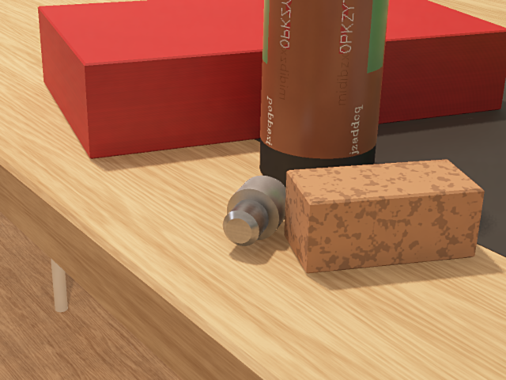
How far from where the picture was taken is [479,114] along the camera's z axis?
44.3 centimetres

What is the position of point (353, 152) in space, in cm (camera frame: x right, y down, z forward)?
(4.1, -1.5, 34.2)

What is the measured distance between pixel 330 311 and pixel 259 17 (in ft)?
0.733

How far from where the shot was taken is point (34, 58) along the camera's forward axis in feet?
1.720

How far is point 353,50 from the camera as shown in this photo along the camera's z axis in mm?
323

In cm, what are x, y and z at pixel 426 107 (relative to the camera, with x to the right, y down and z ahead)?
(8.9, -4.3, 43.1)

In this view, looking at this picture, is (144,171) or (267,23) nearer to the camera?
(267,23)

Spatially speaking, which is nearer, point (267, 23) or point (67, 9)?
point (267, 23)

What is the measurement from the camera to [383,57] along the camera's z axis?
13.36 inches

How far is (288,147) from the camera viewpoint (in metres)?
0.342

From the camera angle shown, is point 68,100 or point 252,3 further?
point 252,3

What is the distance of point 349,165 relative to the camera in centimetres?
34.4

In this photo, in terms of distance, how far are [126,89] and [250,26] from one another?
8.9cm

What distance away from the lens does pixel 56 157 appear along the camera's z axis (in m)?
0.375

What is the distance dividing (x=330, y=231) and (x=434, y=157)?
12.4 cm

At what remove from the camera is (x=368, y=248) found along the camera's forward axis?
284 mm

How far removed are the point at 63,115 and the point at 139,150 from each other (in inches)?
2.67
